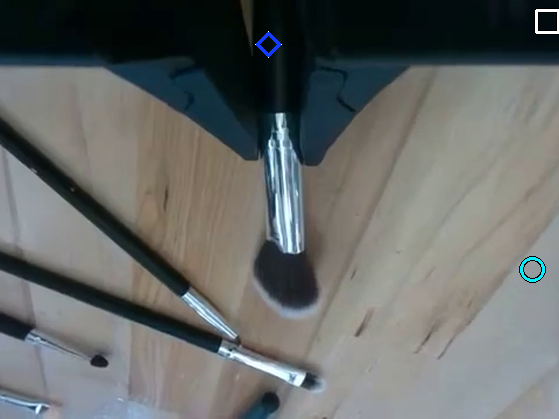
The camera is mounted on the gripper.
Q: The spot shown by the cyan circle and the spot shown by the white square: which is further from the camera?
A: the spot shown by the cyan circle
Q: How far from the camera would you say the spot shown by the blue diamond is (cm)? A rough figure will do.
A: approximately 8 cm
